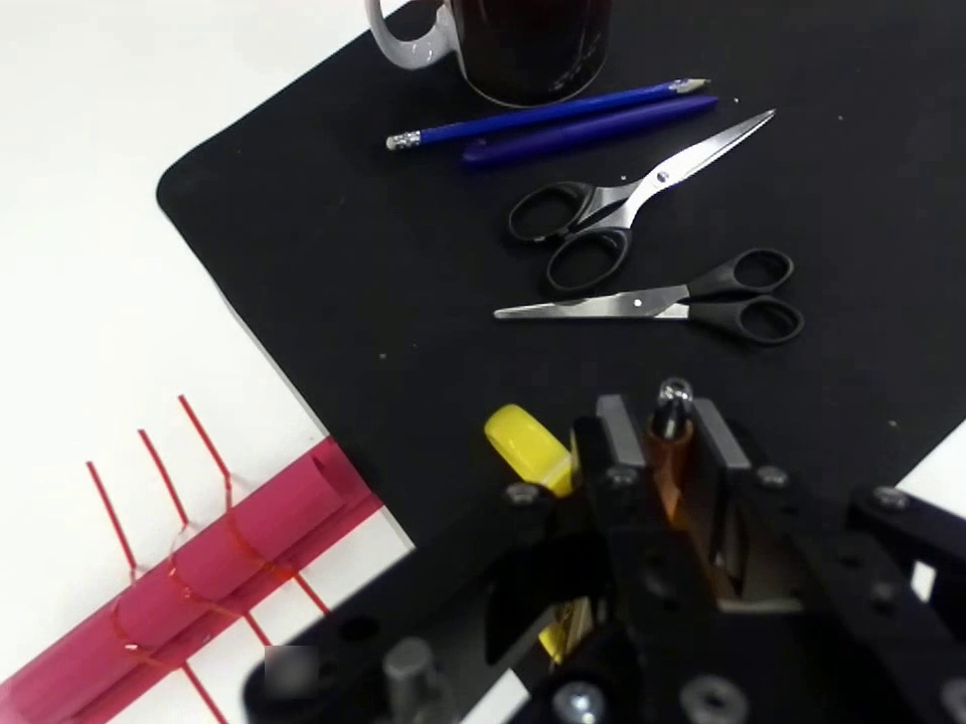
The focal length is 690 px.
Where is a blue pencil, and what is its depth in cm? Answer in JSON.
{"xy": [584, 107], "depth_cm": 36.8}
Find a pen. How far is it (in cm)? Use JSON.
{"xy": [485, 154], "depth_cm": 35.9}
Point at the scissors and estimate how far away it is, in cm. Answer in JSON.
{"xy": [593, 227], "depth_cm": 34.7}
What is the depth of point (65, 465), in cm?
33.7
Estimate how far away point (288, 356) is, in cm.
34.2
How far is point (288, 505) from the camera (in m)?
0.298
